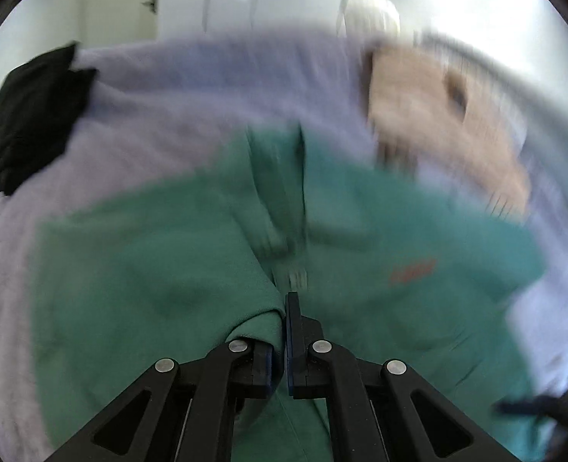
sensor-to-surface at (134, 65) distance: 0.335 m
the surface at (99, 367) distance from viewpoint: 0.109 m
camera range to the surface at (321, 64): 0.473 m
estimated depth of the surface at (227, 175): 0.229 m
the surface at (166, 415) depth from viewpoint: 0.046 m
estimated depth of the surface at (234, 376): 0.067 m
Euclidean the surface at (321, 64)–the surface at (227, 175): 0.452 m
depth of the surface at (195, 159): 0.252 m
